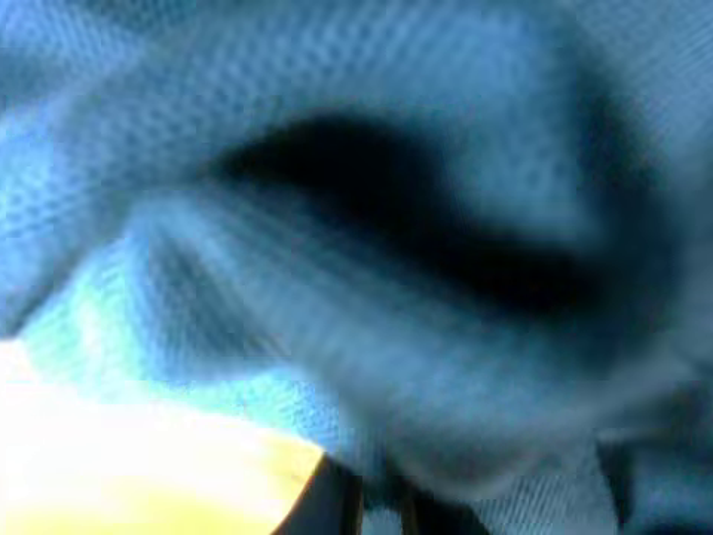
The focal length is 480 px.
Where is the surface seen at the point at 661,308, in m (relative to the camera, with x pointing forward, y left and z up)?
(0.076, -0.050, -0.007)

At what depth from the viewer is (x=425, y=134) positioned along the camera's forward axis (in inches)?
2.47

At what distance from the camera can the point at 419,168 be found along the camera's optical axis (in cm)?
6.5

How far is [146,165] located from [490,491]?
0.239ft

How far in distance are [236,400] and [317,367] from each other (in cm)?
1.6

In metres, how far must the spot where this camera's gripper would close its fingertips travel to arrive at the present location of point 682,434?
0.063

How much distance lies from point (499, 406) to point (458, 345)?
0.039 ft

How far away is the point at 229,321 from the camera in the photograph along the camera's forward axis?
0.070 metres

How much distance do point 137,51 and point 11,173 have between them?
0.024 metres

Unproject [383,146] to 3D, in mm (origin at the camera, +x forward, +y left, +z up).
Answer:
(64, -4, 16)

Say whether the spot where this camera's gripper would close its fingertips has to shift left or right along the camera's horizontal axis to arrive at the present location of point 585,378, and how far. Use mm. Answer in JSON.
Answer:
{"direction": "right", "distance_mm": 31}

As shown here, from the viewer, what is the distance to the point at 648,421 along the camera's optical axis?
92 mm

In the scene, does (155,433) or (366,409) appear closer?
(366,409)

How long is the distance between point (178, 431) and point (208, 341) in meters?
0.044

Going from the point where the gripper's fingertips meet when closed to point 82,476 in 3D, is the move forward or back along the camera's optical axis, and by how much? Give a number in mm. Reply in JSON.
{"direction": "forward", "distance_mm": 21}

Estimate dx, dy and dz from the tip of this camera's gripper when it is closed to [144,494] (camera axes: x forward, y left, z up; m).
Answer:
(0.026, 0.057, -0.022)

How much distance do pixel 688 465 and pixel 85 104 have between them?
0.129 metres

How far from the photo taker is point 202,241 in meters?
0.067

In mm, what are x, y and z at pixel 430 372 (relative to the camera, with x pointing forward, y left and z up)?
(67, -10, -15)

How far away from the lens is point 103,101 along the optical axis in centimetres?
6.4

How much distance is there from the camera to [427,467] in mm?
69

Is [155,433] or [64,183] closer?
[64,183]

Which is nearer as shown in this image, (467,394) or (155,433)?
(467,394)

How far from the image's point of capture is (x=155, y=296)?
70 millimetres

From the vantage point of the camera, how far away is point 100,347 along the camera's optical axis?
0.074 metres
